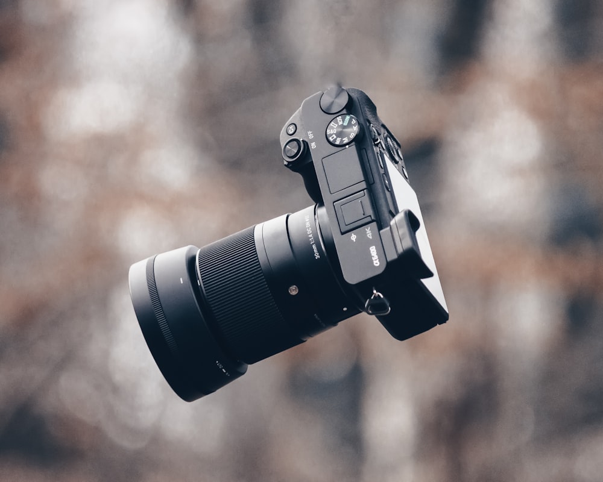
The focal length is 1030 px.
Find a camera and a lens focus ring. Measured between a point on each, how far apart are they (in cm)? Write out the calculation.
Camera: pixel (298, 256), depth ≈ 49.3 cm
Lens focus ring: pixel (242, 299), depth ≈ 50.4 cm
Offset across the image ≈ 3.5 cm
Depth offset = 50.4 − 49.3 = 1.1 cm
Total distance = √(offset across the image² + depth offset²) = √(3.5² + 1.1²) = 3.7 cm
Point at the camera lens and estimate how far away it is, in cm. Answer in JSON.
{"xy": [237, 300], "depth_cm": 50.6}
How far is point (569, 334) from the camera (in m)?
0.655
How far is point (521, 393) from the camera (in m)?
0.647
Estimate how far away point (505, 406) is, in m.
0.645
